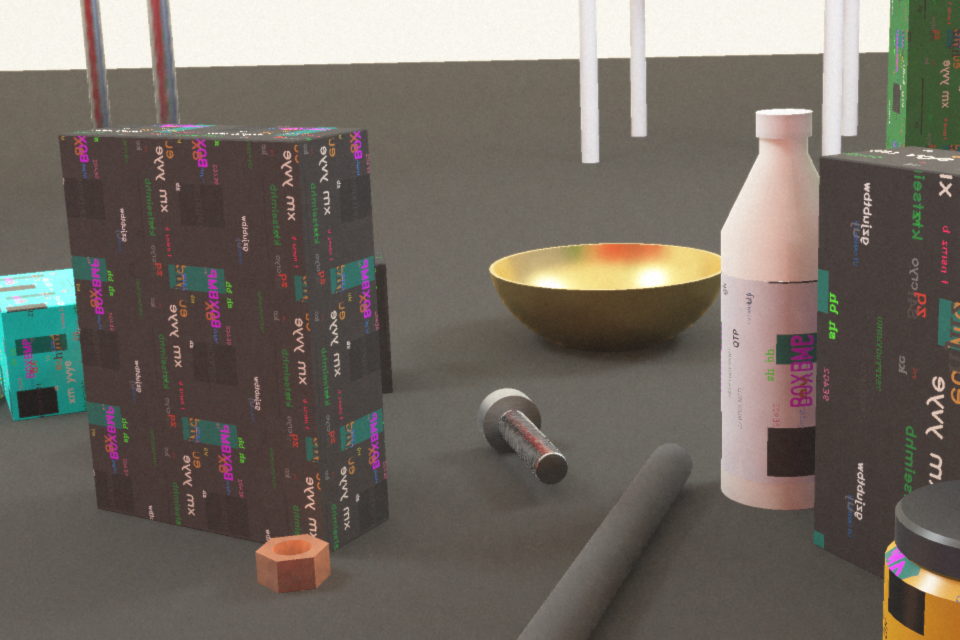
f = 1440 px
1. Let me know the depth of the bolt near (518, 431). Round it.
87 cm
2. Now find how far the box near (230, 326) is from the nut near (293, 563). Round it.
13 cm
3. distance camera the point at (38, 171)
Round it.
250 cm
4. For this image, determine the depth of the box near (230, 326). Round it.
76 cm
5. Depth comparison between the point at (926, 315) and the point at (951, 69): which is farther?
the point at (951, 69)
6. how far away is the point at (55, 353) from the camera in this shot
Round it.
102 cm
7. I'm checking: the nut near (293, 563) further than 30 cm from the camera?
yes
